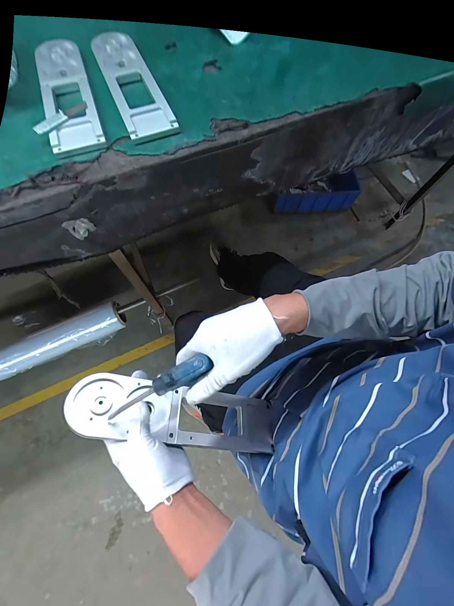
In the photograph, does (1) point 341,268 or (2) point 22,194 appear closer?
(2) point 22,194

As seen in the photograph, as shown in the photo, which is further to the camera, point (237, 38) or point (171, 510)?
point (237, 38)

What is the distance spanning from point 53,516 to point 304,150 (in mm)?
1263

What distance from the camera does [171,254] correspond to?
113.1 cm

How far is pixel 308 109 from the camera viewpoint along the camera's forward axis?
0.433 meters

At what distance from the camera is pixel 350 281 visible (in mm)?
300

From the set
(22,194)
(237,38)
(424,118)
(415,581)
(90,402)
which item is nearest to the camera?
(415,581)

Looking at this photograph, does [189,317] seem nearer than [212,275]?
Yes

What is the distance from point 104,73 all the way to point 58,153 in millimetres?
177

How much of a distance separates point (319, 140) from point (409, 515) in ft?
1.856

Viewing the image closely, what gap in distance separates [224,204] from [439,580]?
1.893 ft

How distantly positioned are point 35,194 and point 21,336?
0.791 m

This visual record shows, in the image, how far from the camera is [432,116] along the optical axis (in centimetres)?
53.2

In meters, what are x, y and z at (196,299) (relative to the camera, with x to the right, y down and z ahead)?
(-0.132, -0.016, 1.072)

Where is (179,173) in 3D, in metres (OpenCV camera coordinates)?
(-0.078, -0.215, 0.411)

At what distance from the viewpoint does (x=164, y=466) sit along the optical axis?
293mm

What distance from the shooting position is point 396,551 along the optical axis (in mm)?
175

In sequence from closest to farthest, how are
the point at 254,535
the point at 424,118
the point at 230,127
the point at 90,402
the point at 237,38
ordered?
the point at 254,535
the point at 90,402
the point at 230,127
the point at 237,38
the point at 424,118

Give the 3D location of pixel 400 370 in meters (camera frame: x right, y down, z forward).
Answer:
(0.200, 0.077, 0.287)

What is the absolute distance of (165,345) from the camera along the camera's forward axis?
40.45 inches

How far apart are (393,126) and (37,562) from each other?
1.496 meters

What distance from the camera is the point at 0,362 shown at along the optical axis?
2.477ft

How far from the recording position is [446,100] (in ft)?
1.647
